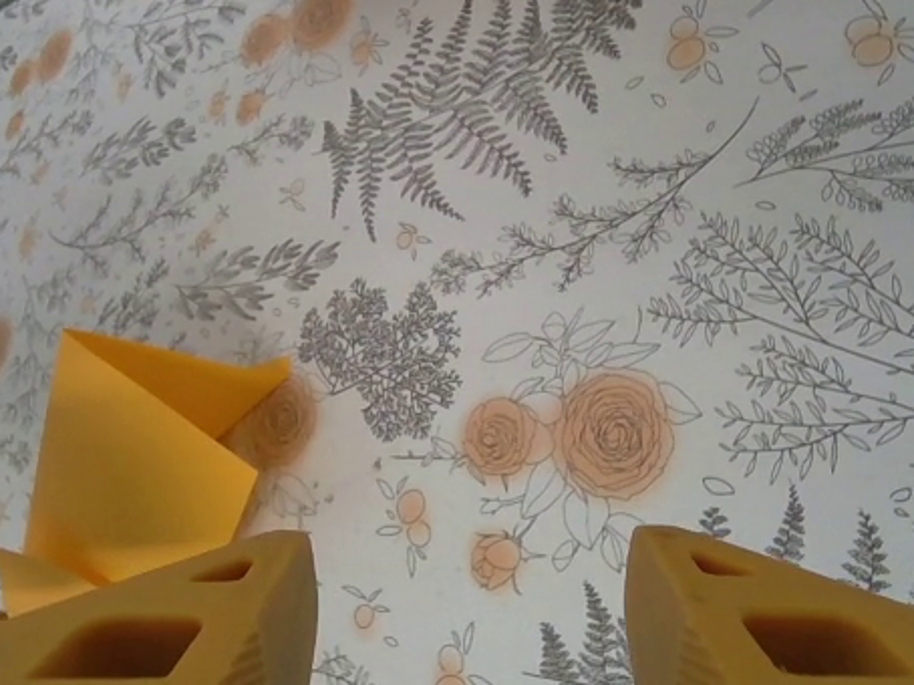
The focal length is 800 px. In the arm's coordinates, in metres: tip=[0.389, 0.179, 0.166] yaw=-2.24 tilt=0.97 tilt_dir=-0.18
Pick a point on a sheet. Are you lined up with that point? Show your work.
Sheet: at (143, 464)
Going straight down, the gripper lands at: (791, 568)
Error right in the image ≈ -0.234 m
Error up in the image ≈ 0.042 m
Image right, in the arm's axes = (cos(yaw), sin(yaw)) = (cos(-2.24), sin(-2.24)) = (-0.620, -0.784)
Image up, in the arm's axes = (-sin(yaw), cos(yaw)) = (0.784, -0.620)
Move = error right × image right + error up × image up = -0.234 × (-0.620, -0.784) + 0.042 × (0.784, -0.620) = (0.178, 0.157) m
New position = tip + move = (0.389, 0.179) + (0.178, 0.157) = (0.567, 0.336) m
Length of the move = √(0.178² + 0.157²) = 0.237 m
Lined up (within 0.02 m)? 0.237 ≥ 0.02, so no
